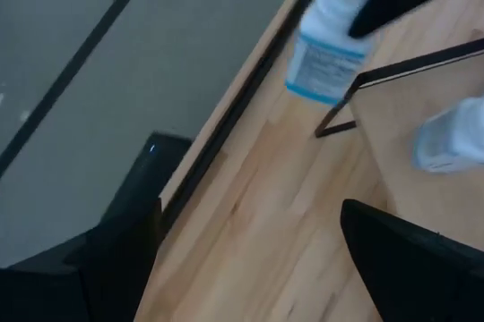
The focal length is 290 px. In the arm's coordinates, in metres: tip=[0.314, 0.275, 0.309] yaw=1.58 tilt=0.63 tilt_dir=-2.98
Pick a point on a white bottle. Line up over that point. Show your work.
White bottle: pixel (330, 54)
Where the gripper would land: (263, 236)
Error right in the picture: about 0.048 m
Error up in the picture: about 0.108 m
Picture right, in the arm's axes = (cos(yaw), sin(yaw)) = (cos(1.58), sin(1.58)) = (-0.009, 1.000)
Picture up, in the arm's axes = (-sin(yaw), cos(yaw)) = (-1.000, -0.009)
Move = error right * picture right + error up * picture up = 0.048 * (-0.009, 1.000) + 0.108 * (-1.000, -0.009) = (-0.108, 0.047) m
Goal = tip + move = (0.314, 0.275) + (-0.108, 0.047) = (0.206, 0.322) m
Distance to move = sqrt((-0.108)^2 + 0.047^2) = 0.118 m
Lined up already (within 0.02 m)? 0.118 >= 0.02, so no
